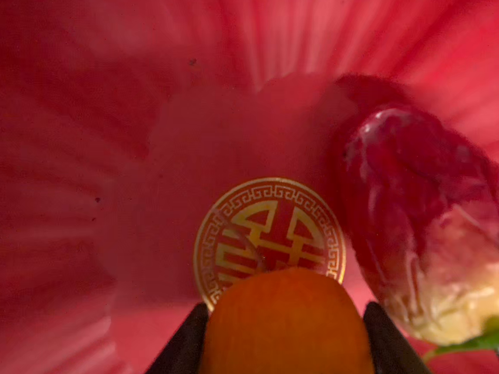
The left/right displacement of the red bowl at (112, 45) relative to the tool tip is 5 centimetres to the left.
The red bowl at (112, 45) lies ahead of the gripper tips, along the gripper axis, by 3 centimetres.
